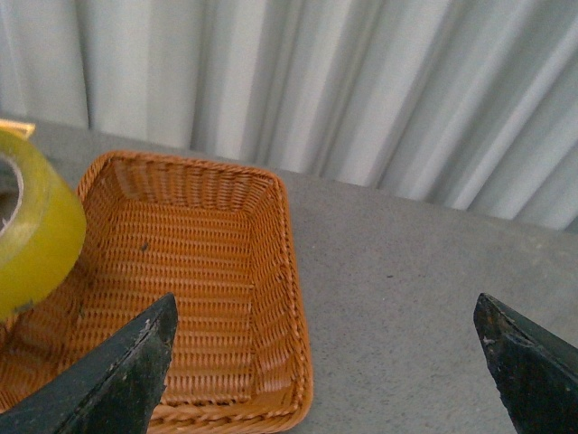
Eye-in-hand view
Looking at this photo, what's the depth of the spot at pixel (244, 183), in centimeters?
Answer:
Approximately 50.9cm.
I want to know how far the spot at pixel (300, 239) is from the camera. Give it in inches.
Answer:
Somewhere near 20.6in.
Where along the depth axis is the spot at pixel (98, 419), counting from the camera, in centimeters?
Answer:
Estimated at 6.5cm.
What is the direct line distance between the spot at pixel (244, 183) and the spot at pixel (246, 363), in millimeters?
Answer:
Best guess: 253mm.
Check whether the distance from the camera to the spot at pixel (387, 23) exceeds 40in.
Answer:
No
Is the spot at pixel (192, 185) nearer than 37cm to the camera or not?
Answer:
No
